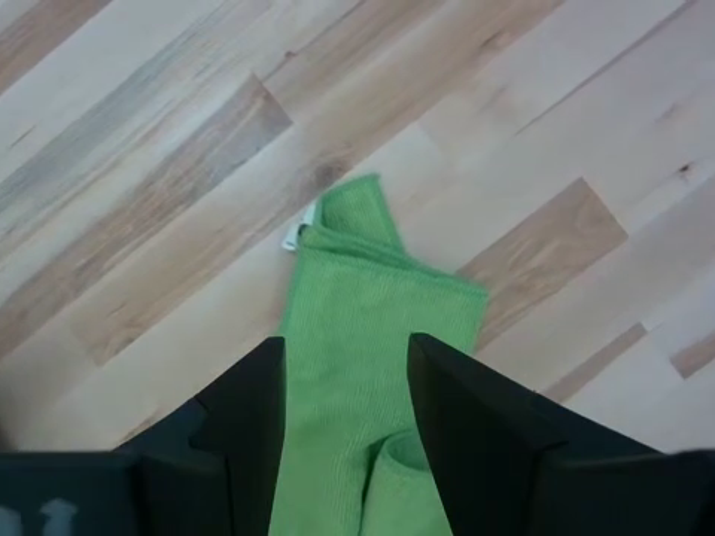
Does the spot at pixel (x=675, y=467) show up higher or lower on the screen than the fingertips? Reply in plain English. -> In the image, the spot at pixel (x=675, y=467) appears lower than the fingertips.
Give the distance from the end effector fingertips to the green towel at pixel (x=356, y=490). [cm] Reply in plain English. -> 19 cm, roughly.
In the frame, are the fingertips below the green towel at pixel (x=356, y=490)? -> No.
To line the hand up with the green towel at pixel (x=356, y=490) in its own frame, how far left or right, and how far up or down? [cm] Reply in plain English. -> Go 2 cm right and 15 cm down.
